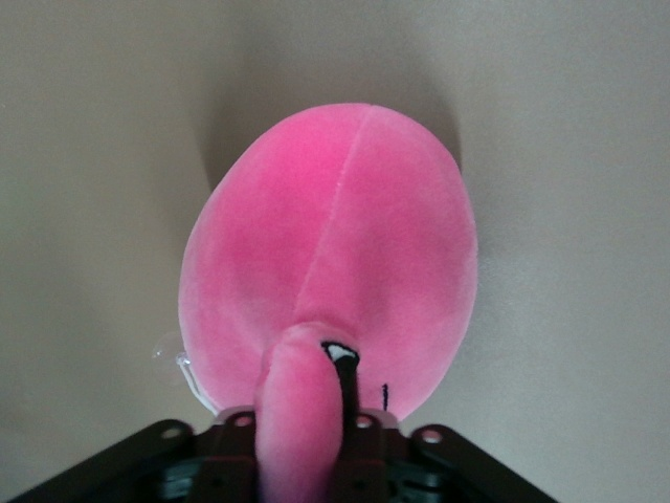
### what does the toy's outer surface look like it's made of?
soft, short-pile plush fabric

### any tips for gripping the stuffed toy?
squeeze gently, it's soft and will deform

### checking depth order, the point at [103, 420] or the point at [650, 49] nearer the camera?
point at [650, 49]

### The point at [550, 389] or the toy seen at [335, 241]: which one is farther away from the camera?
point at [550, 389]

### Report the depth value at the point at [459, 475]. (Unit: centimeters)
9.7

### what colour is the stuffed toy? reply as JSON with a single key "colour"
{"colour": "pink"}

